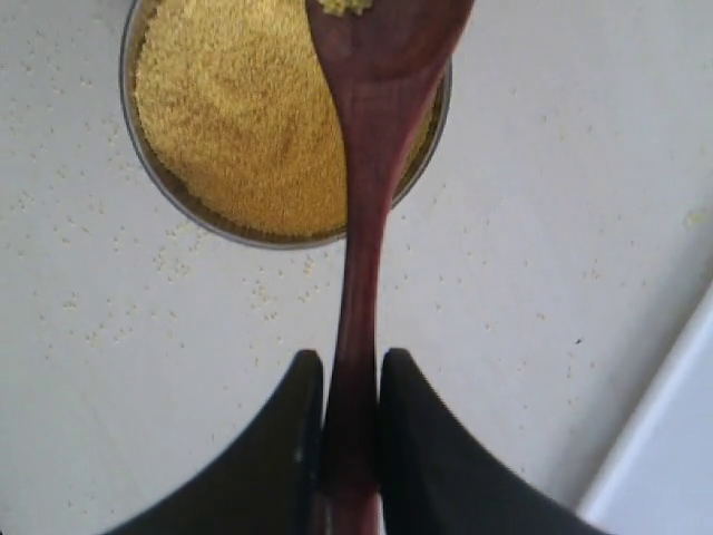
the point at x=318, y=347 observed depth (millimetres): 310
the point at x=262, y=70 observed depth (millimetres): 255
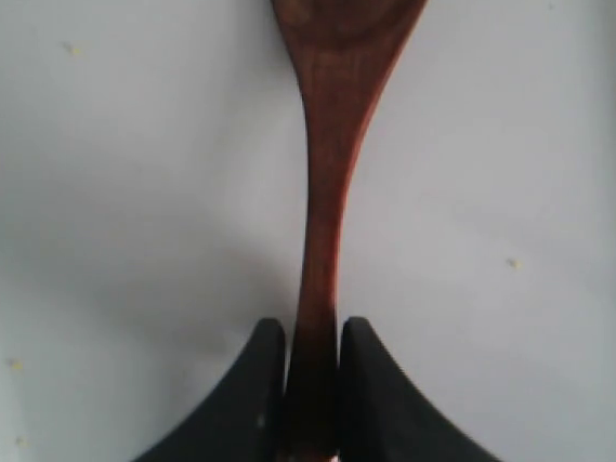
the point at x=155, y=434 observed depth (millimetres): 138
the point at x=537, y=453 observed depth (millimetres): 145
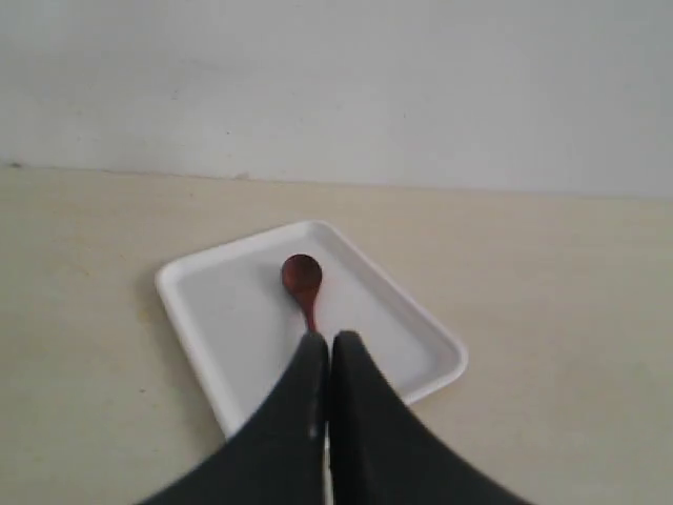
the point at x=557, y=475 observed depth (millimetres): 337
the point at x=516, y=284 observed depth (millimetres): 504
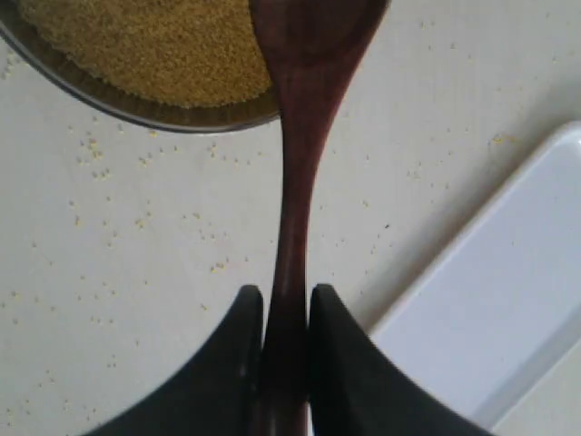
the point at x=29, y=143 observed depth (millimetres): 202
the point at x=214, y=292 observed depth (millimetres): 264
